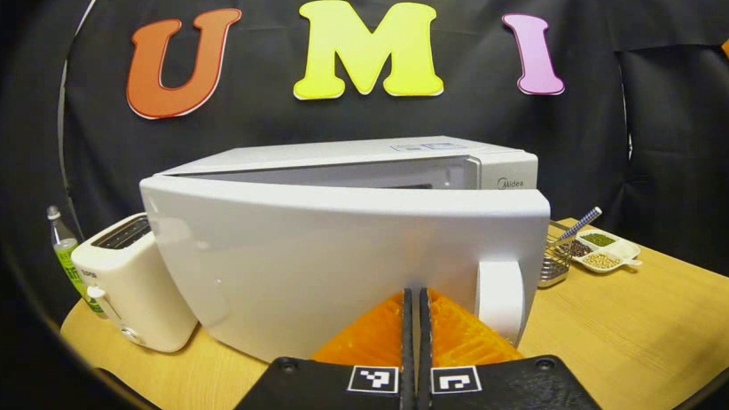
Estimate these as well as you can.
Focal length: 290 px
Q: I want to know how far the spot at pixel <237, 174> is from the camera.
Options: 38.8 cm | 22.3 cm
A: 22.3 cm
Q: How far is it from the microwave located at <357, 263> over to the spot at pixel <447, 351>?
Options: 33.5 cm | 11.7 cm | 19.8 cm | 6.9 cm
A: 6.9 cm
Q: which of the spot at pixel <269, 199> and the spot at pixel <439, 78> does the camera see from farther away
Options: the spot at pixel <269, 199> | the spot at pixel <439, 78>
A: the spot at pixel <439, 78>
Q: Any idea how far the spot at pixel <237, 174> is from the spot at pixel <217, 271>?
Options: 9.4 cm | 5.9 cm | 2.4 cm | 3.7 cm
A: 9.4 cm
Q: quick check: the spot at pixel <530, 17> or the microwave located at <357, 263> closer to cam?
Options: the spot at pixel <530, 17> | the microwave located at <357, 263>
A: the microwave located at <357, 263>
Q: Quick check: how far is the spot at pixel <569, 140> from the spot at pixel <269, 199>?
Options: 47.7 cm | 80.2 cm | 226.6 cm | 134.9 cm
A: 80.2 cm
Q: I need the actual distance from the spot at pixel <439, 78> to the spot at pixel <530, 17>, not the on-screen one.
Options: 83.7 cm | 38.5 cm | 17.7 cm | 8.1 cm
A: 38.5 cm
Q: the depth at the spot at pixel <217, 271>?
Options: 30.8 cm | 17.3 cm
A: 17.3 cm
